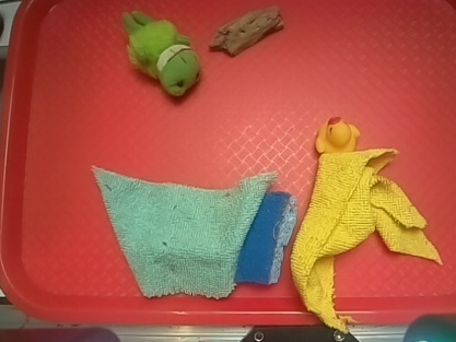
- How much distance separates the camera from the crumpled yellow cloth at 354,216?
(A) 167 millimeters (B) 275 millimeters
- (B)
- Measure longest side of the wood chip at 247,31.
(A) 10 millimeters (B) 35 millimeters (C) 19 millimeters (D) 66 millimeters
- (D)
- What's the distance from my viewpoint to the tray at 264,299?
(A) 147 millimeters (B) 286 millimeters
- (B)
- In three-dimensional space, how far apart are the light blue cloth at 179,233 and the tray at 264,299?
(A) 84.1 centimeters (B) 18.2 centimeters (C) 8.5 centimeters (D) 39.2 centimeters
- (C)
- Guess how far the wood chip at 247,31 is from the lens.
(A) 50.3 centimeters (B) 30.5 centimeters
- (B)
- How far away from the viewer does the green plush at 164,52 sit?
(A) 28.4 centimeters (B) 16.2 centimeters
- (A)
